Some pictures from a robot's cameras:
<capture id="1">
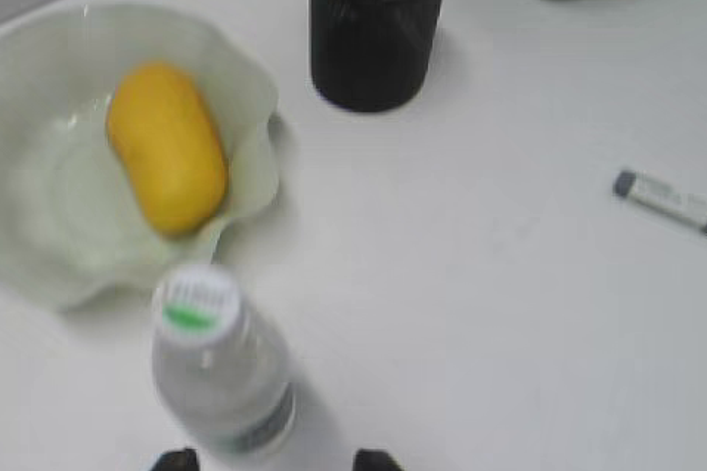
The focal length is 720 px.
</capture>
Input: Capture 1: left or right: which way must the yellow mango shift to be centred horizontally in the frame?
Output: Right.
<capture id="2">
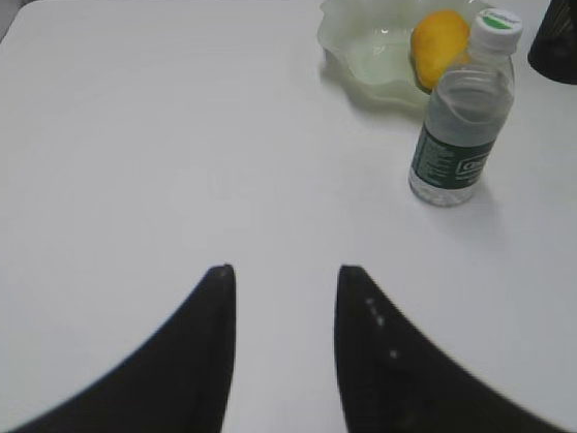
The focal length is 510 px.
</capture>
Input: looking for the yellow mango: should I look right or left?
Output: Right.
